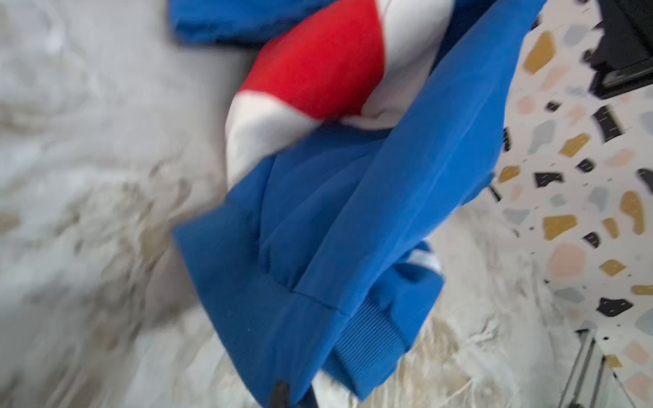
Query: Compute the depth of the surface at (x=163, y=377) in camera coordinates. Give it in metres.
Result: Approx. 0.144 metres.
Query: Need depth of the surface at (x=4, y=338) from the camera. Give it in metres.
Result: Approx. 0.112 metres.
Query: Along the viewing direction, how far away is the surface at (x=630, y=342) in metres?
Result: Approx. 0.553 metres.
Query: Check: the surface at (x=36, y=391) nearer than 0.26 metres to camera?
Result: Yes.
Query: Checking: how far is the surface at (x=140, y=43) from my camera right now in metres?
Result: Approx. 0.241 metres.
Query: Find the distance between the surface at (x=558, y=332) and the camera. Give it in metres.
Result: Approx. 0.499 metres.
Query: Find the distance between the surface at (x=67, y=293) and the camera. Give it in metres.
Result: Approx. 0.134 metres.
